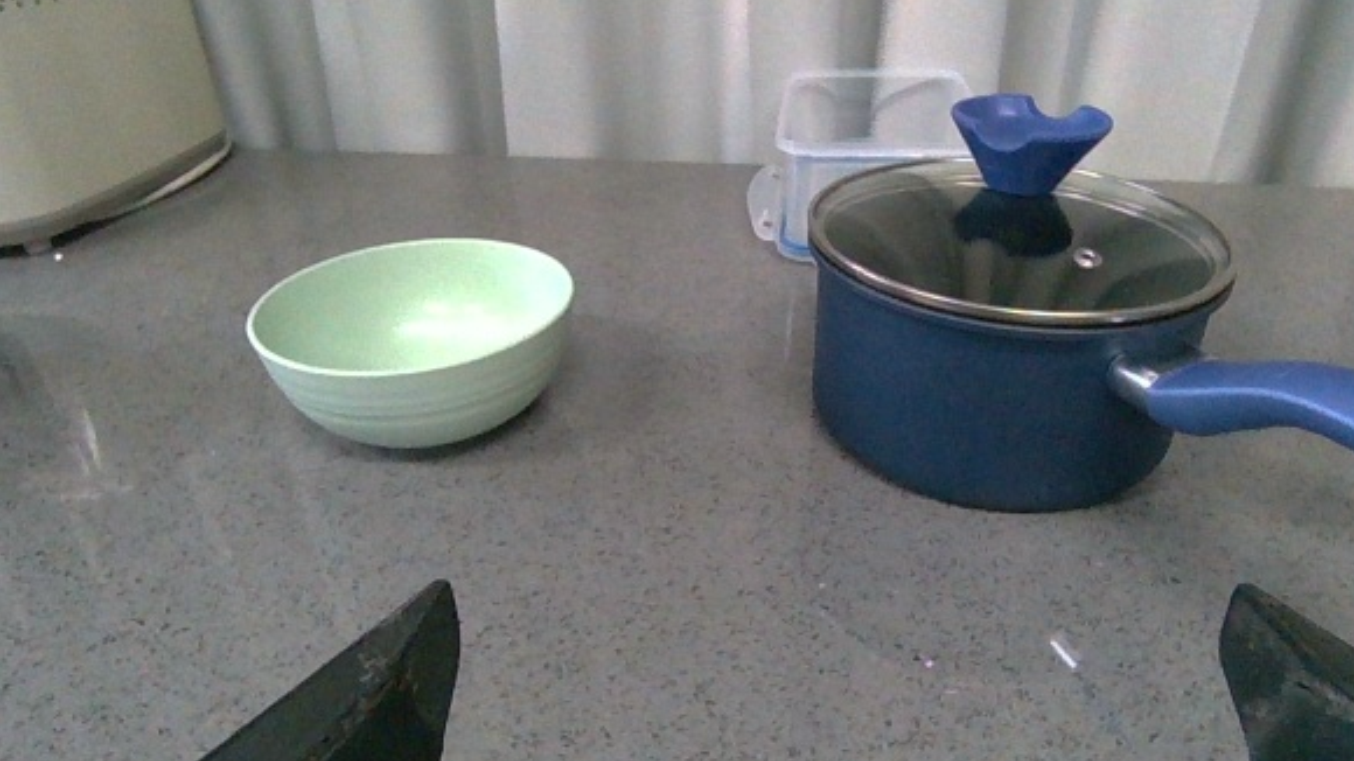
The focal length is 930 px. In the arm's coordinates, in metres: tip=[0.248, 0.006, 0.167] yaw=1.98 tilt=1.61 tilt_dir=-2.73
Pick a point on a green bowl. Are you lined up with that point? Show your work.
Green bowl: pixel (412, 339)
Where the gripper would land if lowered vertically: below the picture
Gap right in the picture ≈ -0.177 m
Gap up in the picture ≈ 0.337 m
Picture right, in the arm's axes = (cos(yaw), sin(yaw)) = (cos(1.98), sin(1.98)) = (-0.398, 0.917)
Picture up, in the arm's axes = (-sin(yaw), cos(yaw)) = (-0.917, -0.398)
Move = gap right * picture right + gap up * picture up = -0.177 * (-0.398, 0.917) + 0.337 * (-0.917, -0.398) = (-0.239, -0.296) m
New position = tip + move = (0.248, 0.006) + (-0.239, -0.296) = (0.009, -0.290) m
Distance to move = sqrt((-0.239)^2 + (-0.296)^2) = 0.380 m
Lined up (within 0.02 m)? 0.380 >= 0.02, so no
